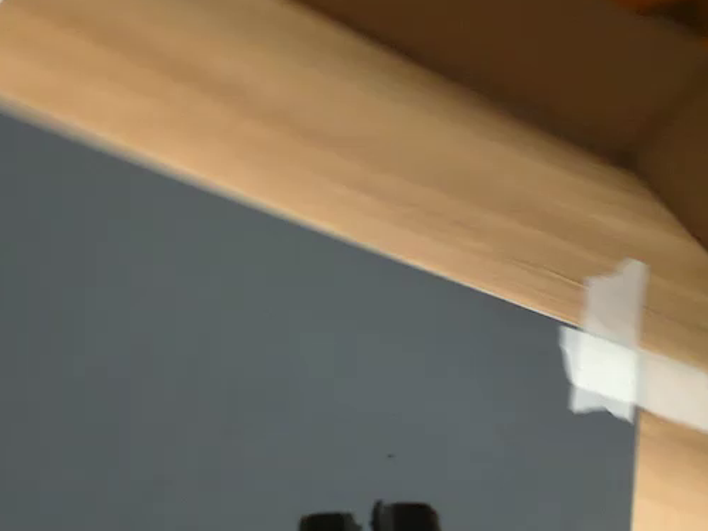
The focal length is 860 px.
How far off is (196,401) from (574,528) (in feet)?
0.57

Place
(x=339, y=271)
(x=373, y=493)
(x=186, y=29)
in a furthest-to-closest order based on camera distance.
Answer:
(x=186, y=29) → (x=339, y=271) → (x=373, y=493)

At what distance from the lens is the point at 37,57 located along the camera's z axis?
0.43 m

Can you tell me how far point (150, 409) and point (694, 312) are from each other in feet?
0.94

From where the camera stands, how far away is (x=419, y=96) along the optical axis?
19.08 inches

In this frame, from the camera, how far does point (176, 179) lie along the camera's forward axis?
0.41 meters

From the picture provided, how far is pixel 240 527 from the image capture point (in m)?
0.34

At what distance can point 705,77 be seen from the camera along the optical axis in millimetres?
442

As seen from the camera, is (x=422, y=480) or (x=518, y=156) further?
(x=518, y=156)

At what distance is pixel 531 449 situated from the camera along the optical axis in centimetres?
39.5

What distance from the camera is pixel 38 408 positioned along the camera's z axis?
0.35 metres

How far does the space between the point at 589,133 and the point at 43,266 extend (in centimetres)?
30.7

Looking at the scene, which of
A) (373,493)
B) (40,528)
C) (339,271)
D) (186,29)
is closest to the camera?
(40,528)

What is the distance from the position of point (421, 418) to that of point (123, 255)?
153 millimetres

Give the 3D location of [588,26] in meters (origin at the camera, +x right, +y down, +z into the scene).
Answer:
(0.120, -0.123, 0.443)

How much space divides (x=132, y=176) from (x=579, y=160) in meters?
0.25

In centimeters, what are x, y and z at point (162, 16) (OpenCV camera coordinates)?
(-10.4, -13.5, 46.1)

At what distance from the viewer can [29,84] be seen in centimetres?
41.7

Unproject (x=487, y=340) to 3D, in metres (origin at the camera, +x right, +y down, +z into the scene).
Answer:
(0.064, 0.036, 0.417)

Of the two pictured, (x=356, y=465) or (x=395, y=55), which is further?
(x=395, y=55)

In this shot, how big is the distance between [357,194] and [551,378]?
13.1 centimetres

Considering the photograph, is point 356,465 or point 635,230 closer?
point 356,465

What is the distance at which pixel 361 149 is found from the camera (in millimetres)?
455
